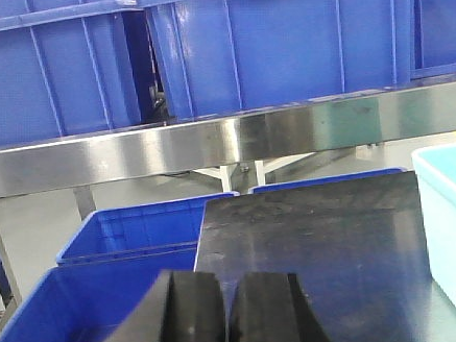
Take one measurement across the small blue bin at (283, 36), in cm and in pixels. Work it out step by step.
Actual span ≈ 32.2 cm
Endpoints: (157, 57), (412, 16)
Span in the image = √((412 - 157)² + (57 - 16)²) = 258 px
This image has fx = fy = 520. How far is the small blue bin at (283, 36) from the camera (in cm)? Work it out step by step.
Depth = focal length · actual span / span in the image = 520 · 32.2 / 258 = 64.9 cm
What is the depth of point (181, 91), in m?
0.681
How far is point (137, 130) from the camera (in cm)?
63.3
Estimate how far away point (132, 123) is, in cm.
68.9
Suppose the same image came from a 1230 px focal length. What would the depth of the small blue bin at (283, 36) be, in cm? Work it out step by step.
Depth = focal length · actual span / span in the image = 1230 · 32.2 / 258 = 153.5 cm
